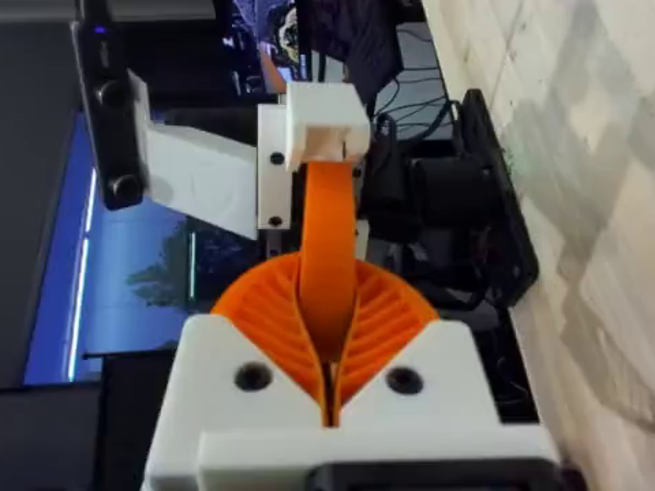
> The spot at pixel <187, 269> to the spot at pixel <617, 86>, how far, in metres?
~2.48 m
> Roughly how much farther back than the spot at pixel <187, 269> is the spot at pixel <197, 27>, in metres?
0.86 m farther.
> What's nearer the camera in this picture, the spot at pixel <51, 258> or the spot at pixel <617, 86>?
The spot at pixel <617, 86> is closer.
